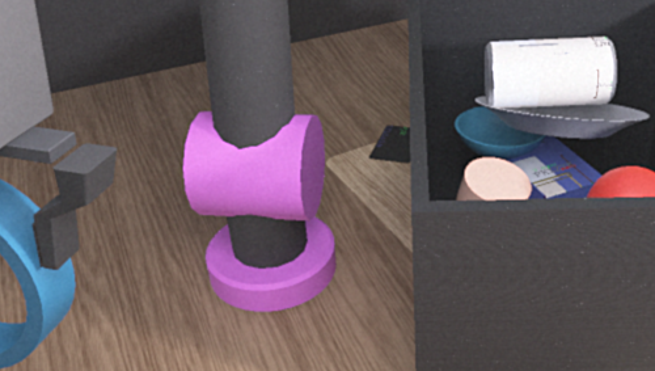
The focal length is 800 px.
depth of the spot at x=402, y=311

78.0 centimeters

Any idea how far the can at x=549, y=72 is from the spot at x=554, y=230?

26.2 centimeters

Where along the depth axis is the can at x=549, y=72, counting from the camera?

75.7 centimeters

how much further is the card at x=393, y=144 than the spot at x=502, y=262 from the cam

47.2 centimeters

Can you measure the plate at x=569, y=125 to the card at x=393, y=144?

34.3 centimeters

